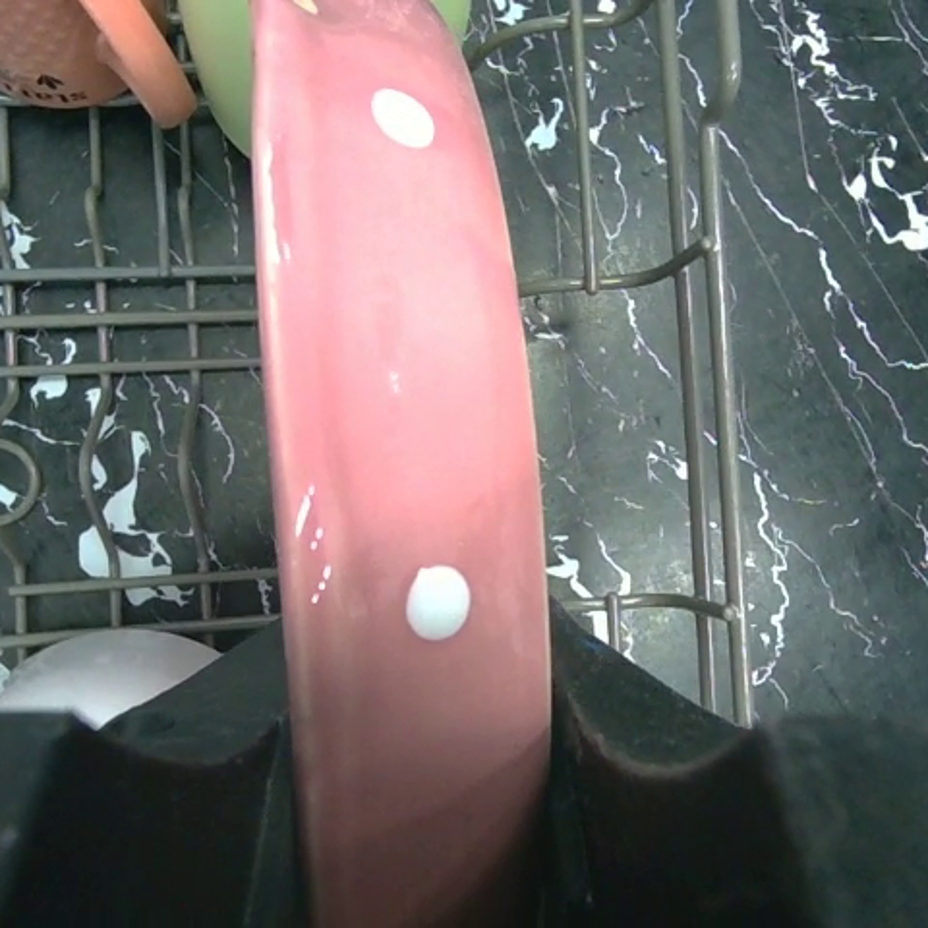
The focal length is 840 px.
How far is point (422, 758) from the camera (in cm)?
7.5
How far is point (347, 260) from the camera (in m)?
0.074
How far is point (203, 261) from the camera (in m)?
0.279
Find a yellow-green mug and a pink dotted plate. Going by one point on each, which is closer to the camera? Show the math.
Yellow-green mug: at (221, 47), depth ≈ 21.1 cm
Pink dotted plate: at (399, 391), depth ≈ 7.3 cm
Depths: 7.3 < 21.1
Closer: pink dotted plate
